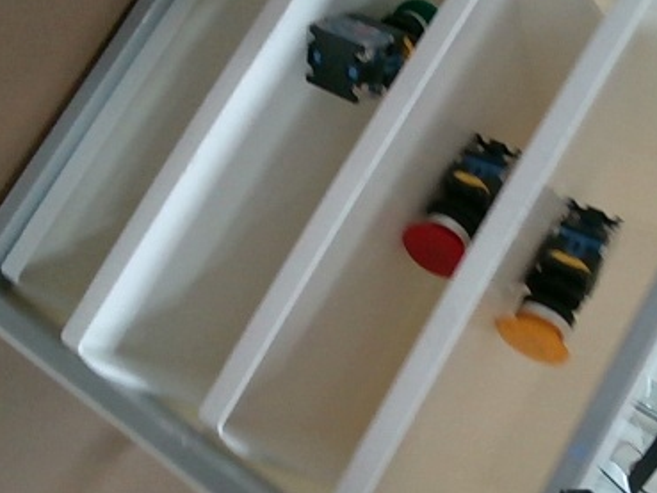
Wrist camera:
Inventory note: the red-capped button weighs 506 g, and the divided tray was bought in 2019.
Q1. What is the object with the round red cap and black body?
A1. A red push button

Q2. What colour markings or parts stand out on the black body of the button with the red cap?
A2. Blue and yellow

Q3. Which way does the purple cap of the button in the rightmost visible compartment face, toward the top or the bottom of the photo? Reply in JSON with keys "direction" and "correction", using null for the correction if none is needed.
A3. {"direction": "bottom", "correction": "The cap is yellow-orange, not purple."}

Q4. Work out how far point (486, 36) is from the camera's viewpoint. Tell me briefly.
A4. Looking through the camera, point (486, 36) is about 317 mm away.

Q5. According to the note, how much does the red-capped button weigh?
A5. 506 g

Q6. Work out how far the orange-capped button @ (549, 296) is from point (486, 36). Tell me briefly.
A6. A string stretched from the orange-capped button @ (549, 296) to point (486, 36) would measure 131 mm.

